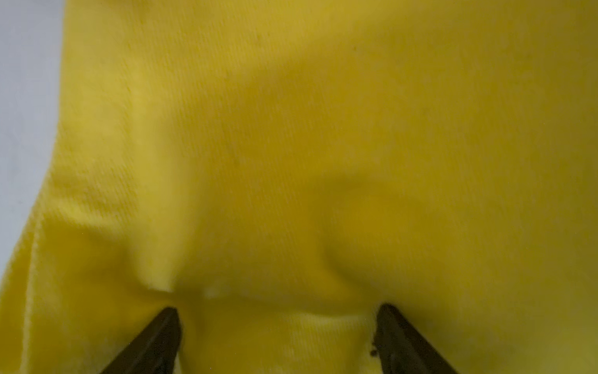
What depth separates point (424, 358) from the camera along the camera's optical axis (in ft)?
0.243

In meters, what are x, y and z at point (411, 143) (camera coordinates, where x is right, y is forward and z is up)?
(0.040, 0.098, 0.015)

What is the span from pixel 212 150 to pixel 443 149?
0.272ft

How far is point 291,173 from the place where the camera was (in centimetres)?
9.6

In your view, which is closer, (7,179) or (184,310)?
(184,310)

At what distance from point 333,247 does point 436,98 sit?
0.061 meters

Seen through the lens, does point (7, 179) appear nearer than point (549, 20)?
No

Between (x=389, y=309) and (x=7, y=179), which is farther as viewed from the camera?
(x=7, y=179)

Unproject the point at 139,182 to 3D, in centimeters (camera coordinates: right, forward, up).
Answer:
(-5.9, 9.1, 0.2)

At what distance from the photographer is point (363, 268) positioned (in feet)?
0.324

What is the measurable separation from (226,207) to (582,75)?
12.5 cm

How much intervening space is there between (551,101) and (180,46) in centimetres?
12.6

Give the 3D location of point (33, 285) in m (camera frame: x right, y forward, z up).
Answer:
(-0.098, 0.088, -0.034)

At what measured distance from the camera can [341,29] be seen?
9.0 centimetres

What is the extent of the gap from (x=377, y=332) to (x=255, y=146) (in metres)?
0.075

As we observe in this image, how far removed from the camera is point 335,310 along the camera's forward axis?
0.101 metres

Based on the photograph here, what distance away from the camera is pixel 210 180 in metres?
0.093

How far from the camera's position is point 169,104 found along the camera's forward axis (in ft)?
0.284

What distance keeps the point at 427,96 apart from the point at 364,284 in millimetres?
67

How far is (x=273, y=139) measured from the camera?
9.4cm

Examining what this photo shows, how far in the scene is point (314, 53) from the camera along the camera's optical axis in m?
0.090
